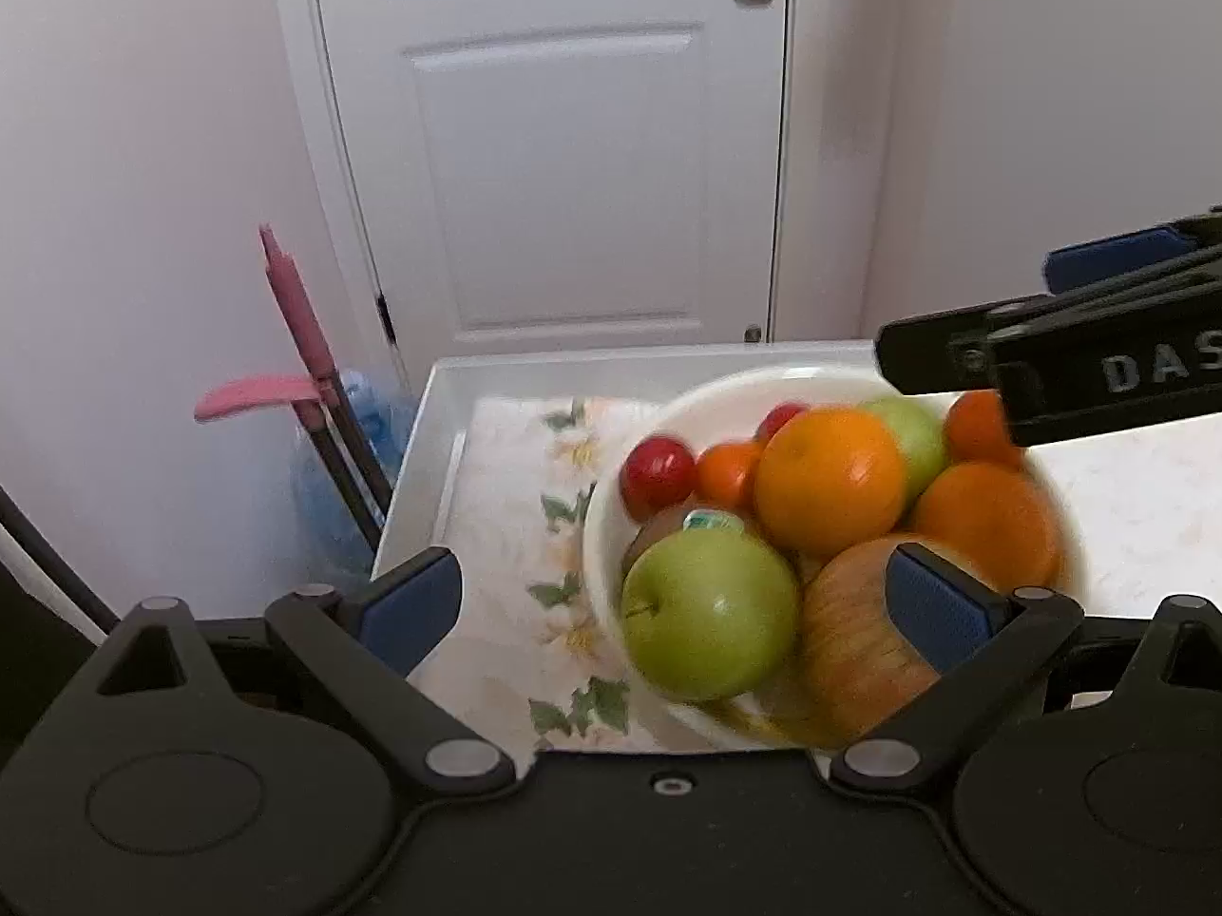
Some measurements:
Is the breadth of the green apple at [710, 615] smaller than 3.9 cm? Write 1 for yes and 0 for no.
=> 0
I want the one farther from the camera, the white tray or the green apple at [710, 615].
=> the white tray
